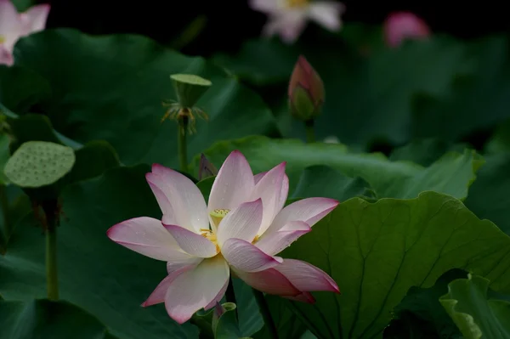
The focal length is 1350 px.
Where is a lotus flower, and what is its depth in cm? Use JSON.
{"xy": [224, 236], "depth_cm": 128.6}
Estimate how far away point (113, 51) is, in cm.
192.5
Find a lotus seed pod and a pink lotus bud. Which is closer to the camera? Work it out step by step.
Lotus seed pod: pixel (39, 164), depth ≈ 129.8 cm
Pink lotus bud: pixel (305, 91), depth ≈ 183.0 cm
Comparison: 129.8 < 183.0
Closer: lotus seed pod
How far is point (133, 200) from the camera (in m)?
1.545
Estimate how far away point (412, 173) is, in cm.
166.3
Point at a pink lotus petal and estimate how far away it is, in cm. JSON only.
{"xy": [147, 239], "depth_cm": 128.4}
